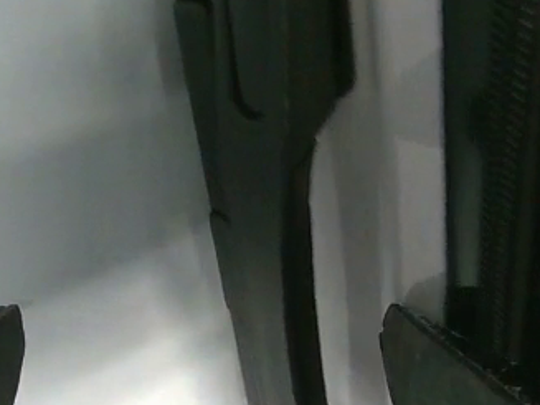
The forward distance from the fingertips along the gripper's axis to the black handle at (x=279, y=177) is 13 millimeters.
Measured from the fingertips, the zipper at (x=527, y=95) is 82 millimeters away.
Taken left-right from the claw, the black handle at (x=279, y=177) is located 19 millimeters to the right.
